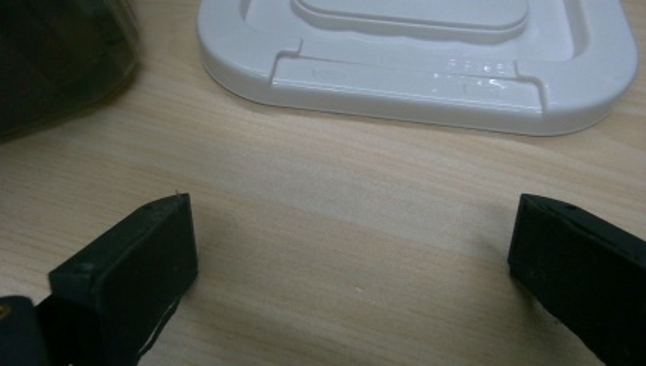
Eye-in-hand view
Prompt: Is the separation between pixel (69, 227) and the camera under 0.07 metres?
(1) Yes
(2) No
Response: 2

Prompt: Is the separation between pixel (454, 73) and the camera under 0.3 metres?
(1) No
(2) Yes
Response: 2

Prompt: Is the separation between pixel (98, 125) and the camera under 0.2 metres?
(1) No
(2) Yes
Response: 2

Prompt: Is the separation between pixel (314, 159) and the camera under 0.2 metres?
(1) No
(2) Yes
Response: 2

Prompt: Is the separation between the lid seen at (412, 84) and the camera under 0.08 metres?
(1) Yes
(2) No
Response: 2

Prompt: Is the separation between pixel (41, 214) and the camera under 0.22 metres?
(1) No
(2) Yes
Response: 2

